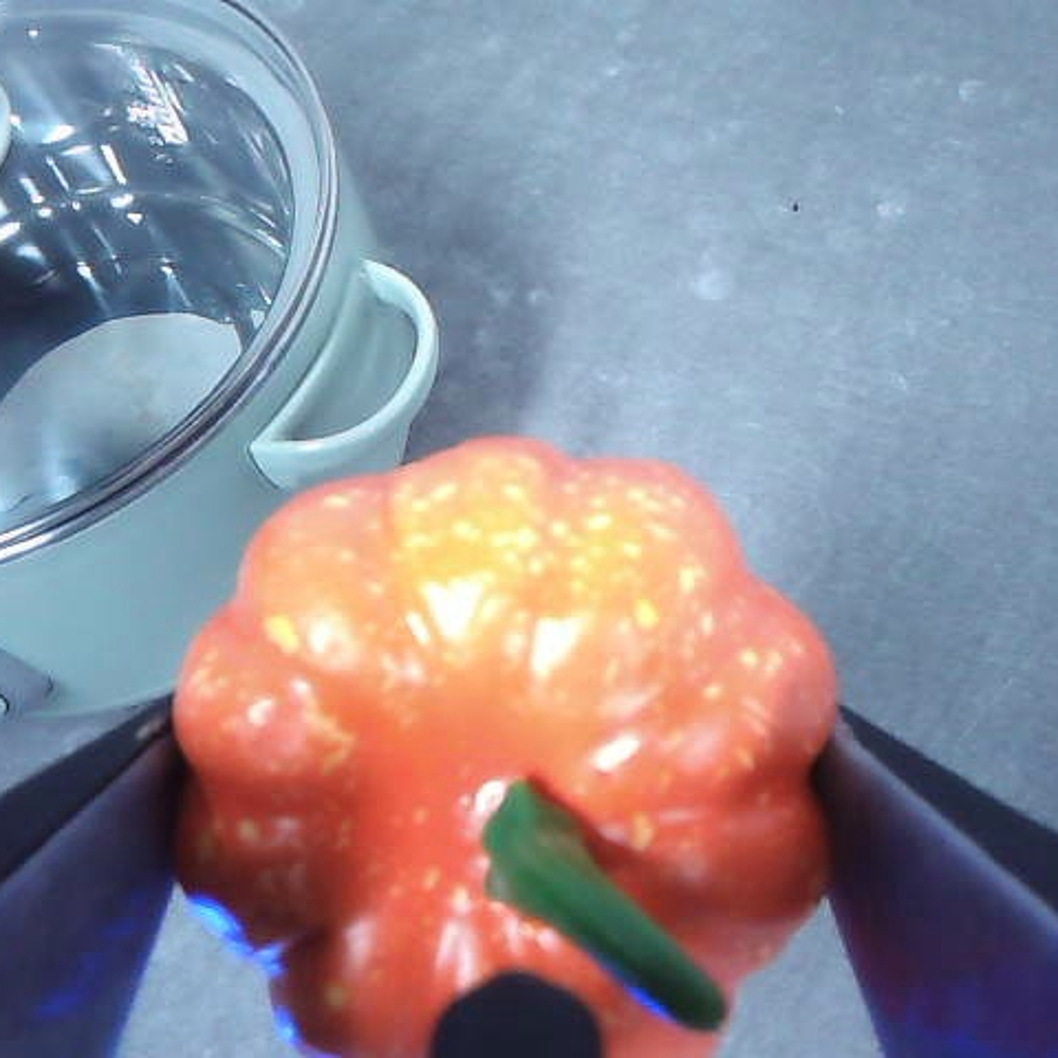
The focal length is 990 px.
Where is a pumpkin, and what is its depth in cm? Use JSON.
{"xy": [503, 748], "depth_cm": 9.7}
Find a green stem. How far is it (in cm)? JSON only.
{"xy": [605, 902], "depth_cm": 8.4}
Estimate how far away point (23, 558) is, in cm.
26.1
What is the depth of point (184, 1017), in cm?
5.3
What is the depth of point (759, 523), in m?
0.39
